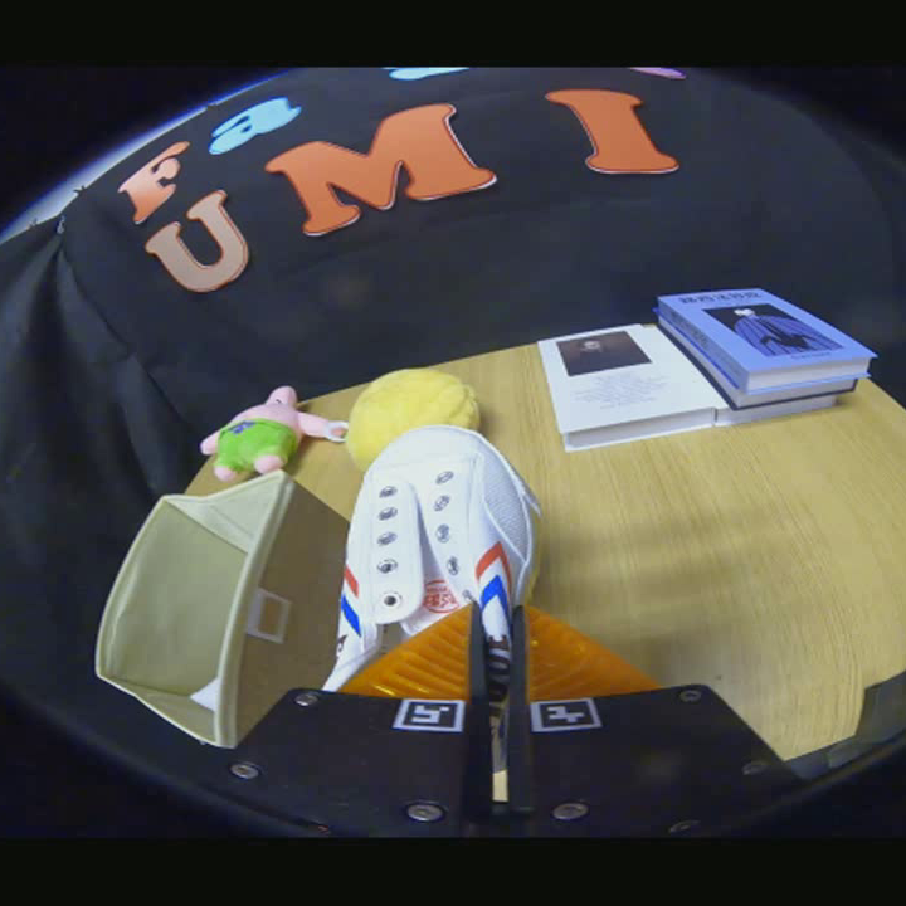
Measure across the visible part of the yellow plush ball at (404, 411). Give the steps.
Physical span ≈ 14.1 cm
Edge pixels: (347, 432), (471, 388)
Span in pixels = √((471 − 347)² + (432 − 388)²) = 132 px
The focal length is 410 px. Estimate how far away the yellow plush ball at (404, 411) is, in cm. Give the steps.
Depth = focal length × physical span ÷ span in pixels = 410 × 14.1 ÷ 132 = 43.8 cm
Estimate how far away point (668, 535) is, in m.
0.32
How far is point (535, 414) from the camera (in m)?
0.50
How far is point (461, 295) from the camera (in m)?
0.67
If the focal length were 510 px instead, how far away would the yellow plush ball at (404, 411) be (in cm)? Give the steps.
Depth = focal length × physical span ÷ span in pixels = 510 × 14.1 ÷ 132 = 54.5 cm
